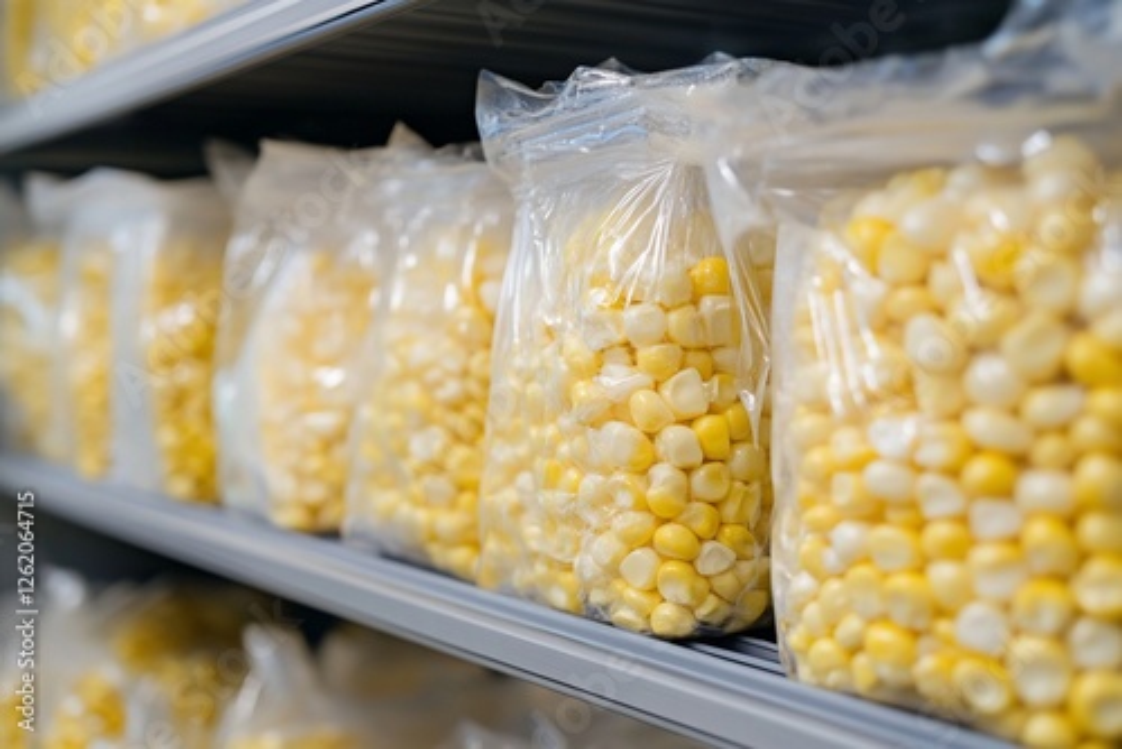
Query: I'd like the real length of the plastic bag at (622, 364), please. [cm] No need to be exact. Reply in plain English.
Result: The longest side of the plastic bag at (622, 364) is approximately 16 centimeters.
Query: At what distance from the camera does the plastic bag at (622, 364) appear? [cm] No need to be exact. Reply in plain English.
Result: The distance from the camera to the plastic bag at (622, 364) is 51 centimeters.
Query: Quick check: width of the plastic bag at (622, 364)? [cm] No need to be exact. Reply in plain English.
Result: The plastic bag at (622, 364) is roughly 8 centimeters across.
